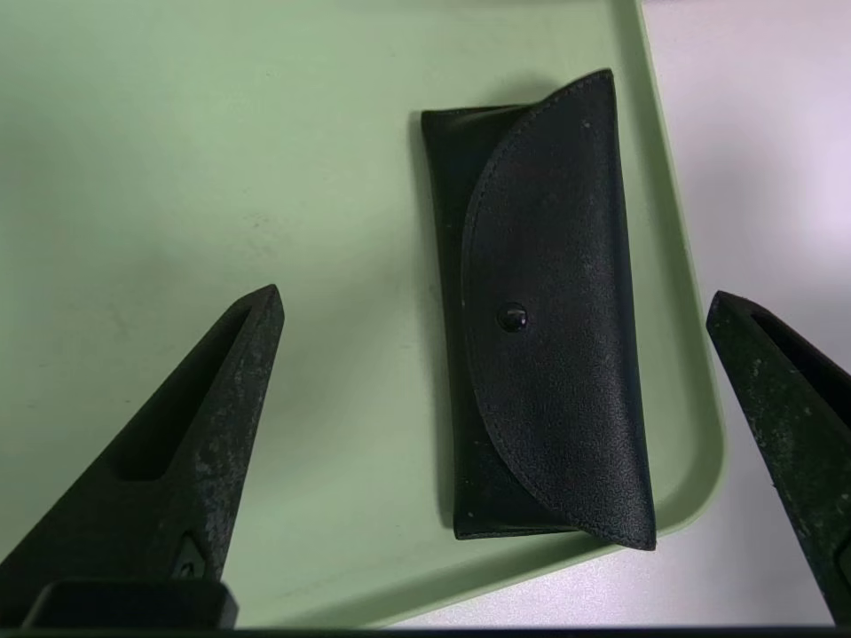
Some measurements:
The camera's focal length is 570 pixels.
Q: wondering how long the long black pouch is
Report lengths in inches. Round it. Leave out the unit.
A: 6
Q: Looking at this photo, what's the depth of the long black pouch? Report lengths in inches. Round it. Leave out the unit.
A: 8
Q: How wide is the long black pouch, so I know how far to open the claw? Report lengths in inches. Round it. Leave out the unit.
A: 3
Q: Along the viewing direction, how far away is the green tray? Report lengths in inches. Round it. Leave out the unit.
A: 8
